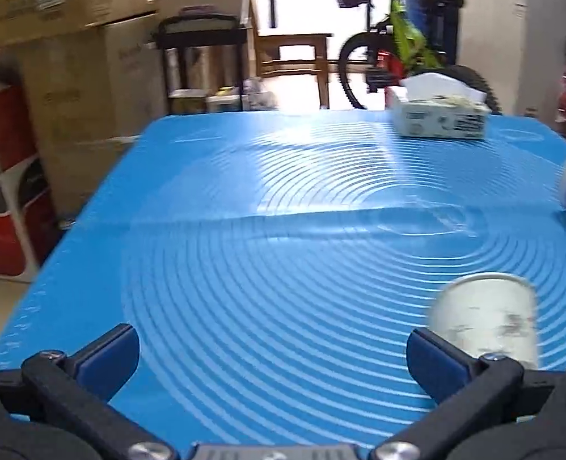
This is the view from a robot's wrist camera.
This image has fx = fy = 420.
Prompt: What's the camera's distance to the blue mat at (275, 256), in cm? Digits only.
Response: 34.1

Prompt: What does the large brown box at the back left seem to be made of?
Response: Cardboard

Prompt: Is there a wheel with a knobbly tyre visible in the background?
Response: Yes, there is.

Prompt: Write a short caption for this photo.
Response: Gripper above a shiny blue tabletop

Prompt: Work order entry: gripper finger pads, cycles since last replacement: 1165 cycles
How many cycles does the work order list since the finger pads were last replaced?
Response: The work order lists 1165 cycles since the last replacement.

